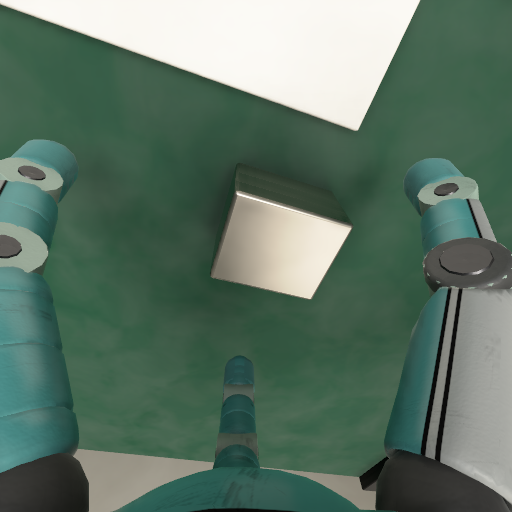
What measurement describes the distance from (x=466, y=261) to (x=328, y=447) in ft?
1.197

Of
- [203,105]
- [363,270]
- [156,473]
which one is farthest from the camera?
[156,473]

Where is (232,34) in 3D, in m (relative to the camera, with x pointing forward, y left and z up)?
(0.118, 0.010, 0.091)

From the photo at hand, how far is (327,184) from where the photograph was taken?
0.522 feet

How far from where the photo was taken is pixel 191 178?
15.5 centimetres

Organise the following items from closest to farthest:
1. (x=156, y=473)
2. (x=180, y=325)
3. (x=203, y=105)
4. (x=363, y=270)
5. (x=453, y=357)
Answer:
(x=453, y=357) → (x=203, y=105) → (x=363, y=270) → (x=180, y=325) → (x=156, y=473)

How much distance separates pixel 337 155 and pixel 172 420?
30.0 cm

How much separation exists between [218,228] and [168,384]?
6.92 inches

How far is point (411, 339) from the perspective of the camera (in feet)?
0.212

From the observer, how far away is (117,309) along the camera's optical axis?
0.209m

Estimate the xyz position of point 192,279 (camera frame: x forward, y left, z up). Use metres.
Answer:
(0.195, 0.043, -0.016)

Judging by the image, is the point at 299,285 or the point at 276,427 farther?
the point at 276,427

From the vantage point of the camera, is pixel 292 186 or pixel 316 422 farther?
pixel 316 422

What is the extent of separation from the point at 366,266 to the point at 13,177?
0.183m

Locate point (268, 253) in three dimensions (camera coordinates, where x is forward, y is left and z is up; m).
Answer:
(0.135, -0.006, 0.001)

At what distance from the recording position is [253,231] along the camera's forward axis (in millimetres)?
128

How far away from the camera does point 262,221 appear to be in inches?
4.92

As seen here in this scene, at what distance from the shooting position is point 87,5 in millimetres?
112

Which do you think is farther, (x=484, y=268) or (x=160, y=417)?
(x=160, y=417)

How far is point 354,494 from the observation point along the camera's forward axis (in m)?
1.496

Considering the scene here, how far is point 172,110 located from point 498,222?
0.198 m

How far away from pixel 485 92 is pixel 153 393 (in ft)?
1.055

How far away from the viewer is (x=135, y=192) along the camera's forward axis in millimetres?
159
